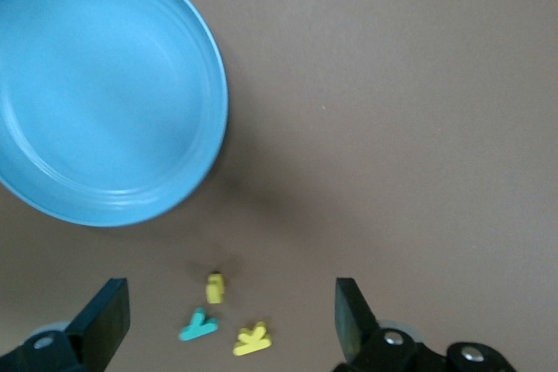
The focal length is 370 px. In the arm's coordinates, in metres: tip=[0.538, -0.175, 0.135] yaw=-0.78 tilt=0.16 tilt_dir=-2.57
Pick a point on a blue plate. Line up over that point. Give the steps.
Blue plate: at (91, 87)
Going straight down, the gripper lands at: (249, 181)
Gap right in the image ≈ -0.120 m
Gap up in the image ≈ 0.079 m
Image right, in the arm's axes = (cos(yaw), sin(yaw)) = (cos(-0.78), sin(-0.78)) = (0.711, -0.703)
Image up, in the arm's axes = (-sin(yaw), cos(yaw)) = (0.703, 0.711)
Move = gap right × image right + gap up × image up = -0.120 × (0.711, -0.703) + 0.079 × (0.703, 0.711) = (-0.030, 0.141) m
Target = tip + move = (0.538, -0.175) + (-0.030, 0.141) = (0.508, -0.034) m
Length of the move = √((-0.030)² + 0.141²) = 0.144 m
Already lined up (within 0.02 m)? 0.144 ≥ 0.02, so no
